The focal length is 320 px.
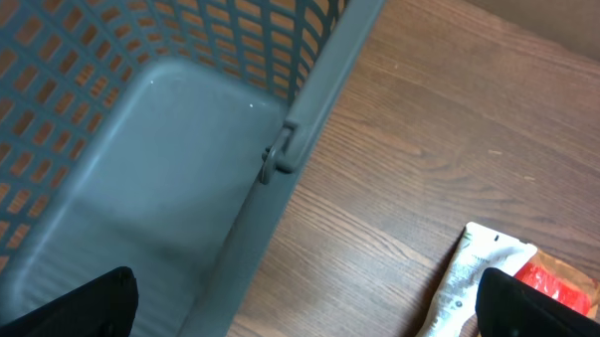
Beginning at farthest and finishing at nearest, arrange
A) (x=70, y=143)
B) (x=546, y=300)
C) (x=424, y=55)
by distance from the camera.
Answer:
(x=424, y=55) > (x=70, y=143) > (x=546, y=300)

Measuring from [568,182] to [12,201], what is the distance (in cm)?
65.4

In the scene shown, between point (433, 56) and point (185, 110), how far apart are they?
357 millimetres

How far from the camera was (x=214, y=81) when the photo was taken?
1.395 ft

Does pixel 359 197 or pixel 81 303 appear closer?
pixel 81 303

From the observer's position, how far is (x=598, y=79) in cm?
45.9

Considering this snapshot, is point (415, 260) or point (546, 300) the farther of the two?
point (415, 260)

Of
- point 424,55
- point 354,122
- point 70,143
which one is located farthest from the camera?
point 424,55

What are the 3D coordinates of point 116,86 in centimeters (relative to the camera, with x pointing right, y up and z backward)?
(-22.3, 9.9, -39.5)

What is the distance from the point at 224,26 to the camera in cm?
33.5

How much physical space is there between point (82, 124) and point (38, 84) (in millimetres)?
70

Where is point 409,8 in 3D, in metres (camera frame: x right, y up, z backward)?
(0.168, 0.246, -0.493)

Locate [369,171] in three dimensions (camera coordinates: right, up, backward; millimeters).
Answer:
(91, -4, -423)

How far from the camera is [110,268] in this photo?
0.366 metres

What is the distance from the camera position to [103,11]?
13.38 inches

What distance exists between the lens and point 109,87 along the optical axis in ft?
1.268

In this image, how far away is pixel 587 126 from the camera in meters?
0.439

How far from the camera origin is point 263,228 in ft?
0.432

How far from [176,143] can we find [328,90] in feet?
1.021

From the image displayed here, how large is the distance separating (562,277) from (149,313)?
1.528ft

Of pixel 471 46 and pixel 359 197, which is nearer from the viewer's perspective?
pixel 359 197

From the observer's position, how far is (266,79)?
1.267 feet

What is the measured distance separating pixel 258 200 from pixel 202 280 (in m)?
0.271
